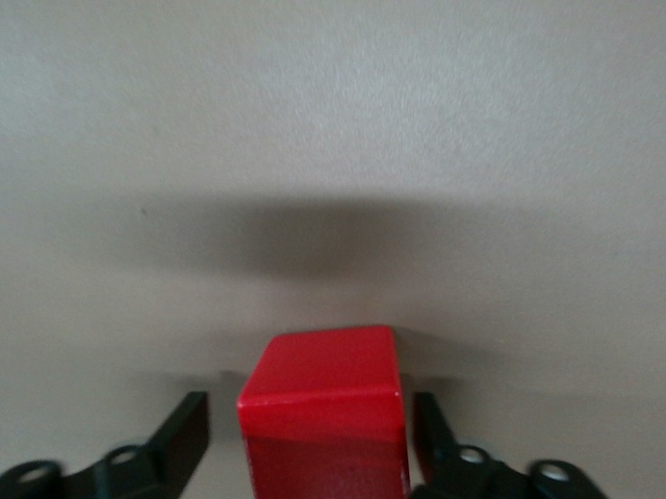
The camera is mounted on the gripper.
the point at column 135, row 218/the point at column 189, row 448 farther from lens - the point at column 135, row 218
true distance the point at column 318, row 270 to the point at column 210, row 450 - 9.7 centimeters
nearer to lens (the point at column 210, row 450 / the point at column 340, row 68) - the point at column 340, row 68
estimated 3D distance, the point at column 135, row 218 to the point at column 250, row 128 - 5.8 centimeters
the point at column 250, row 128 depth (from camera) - 14.8 centimeters
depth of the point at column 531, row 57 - 13.7 centimeters
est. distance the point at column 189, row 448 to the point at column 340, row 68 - 14.1 centimeters
